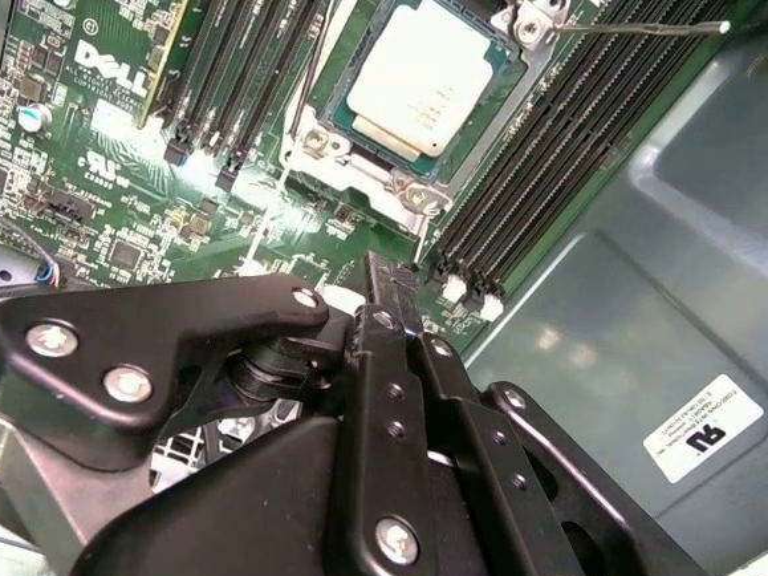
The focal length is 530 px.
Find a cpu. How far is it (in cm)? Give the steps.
Pixel: (430, 73)
Opposite edges: (370, 51), (471, 110)
Apparent span = sqrt((471 - 370)**2 + (110 - 51)**2) = 117 px
Real span ~ 4.3 cm
Depth = focal length * real span / apparent span = 530 * 4.3 / 117 = 19.5 cm
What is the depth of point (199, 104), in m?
0.193
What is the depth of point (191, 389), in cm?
9.7
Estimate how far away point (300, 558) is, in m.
0.063
